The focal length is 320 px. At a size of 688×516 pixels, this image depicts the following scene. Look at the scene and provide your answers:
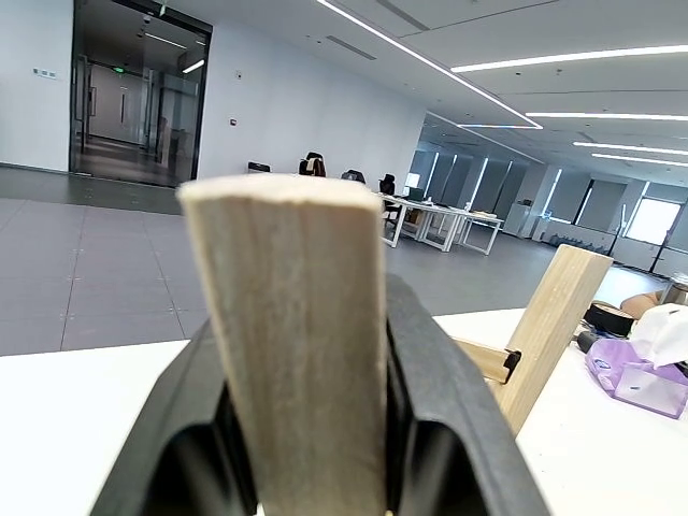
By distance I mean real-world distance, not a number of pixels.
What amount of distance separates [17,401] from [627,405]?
30.04 inches

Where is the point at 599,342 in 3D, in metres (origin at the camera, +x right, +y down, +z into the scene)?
(0.462, 0.127, 0.587)

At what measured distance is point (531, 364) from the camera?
23.5 centimetres

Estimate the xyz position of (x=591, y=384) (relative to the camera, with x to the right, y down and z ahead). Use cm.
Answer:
(42.5, 19.2, 55.6)

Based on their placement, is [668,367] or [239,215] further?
[668,367]

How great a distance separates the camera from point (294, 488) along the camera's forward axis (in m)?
0.066

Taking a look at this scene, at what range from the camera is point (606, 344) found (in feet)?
1.879

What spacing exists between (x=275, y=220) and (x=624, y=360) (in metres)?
0.699

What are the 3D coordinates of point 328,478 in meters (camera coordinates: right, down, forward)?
(-0.003, 0.041, 0.065)

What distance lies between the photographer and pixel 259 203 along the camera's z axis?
0.050 metres

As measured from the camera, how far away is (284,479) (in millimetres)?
65

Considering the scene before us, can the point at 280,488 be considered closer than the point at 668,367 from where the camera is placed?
Yes

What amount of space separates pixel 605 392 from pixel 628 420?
7.1 cm

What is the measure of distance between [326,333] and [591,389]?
0.656 meters

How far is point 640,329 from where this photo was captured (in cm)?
53.5

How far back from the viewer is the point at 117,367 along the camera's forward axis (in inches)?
12.88

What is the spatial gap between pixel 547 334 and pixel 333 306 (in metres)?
0.234

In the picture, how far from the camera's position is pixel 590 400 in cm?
50.1

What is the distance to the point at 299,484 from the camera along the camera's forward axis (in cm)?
6.5

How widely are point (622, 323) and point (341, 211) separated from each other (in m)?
0.877
